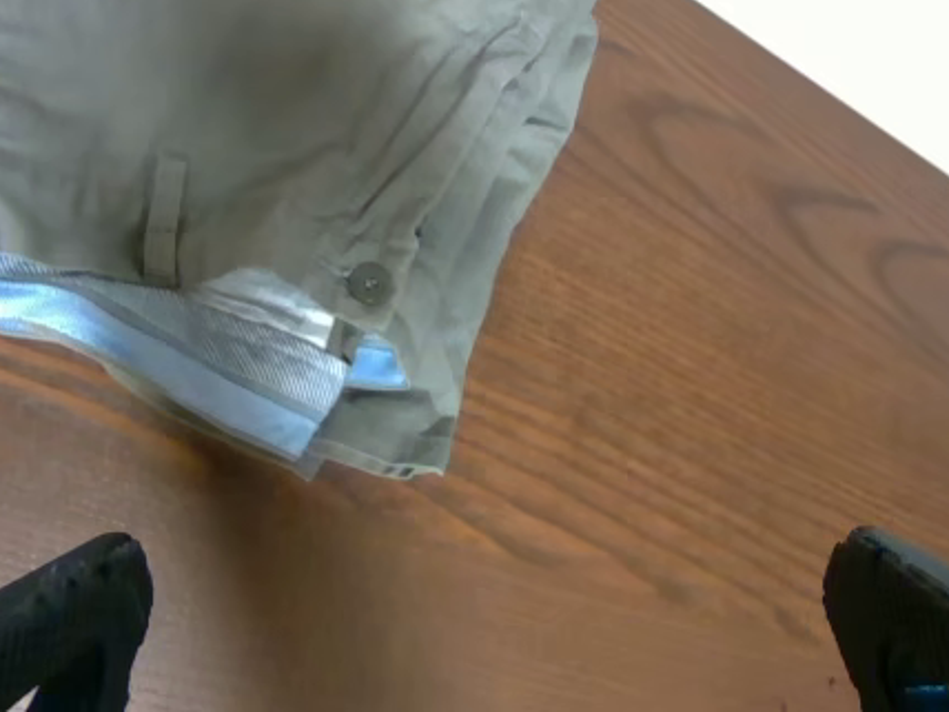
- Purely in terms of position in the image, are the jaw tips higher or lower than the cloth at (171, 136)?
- Lower.
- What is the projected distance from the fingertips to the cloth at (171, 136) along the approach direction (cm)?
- About 19.6 centimeters.
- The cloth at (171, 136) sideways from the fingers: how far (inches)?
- 4.6 inches left.
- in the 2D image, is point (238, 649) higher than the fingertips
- No.
